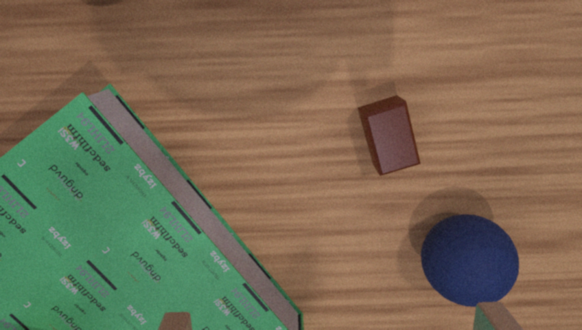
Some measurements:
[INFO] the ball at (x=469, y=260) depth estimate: 175 mm.
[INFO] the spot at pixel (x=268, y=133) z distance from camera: 196 mm.
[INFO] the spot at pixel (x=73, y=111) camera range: 165 mm.
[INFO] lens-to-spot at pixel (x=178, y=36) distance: 182 mm.
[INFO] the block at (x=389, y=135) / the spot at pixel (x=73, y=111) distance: 132 mm.
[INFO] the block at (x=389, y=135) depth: 177 mm.
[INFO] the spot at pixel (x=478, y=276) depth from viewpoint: 173 mm.
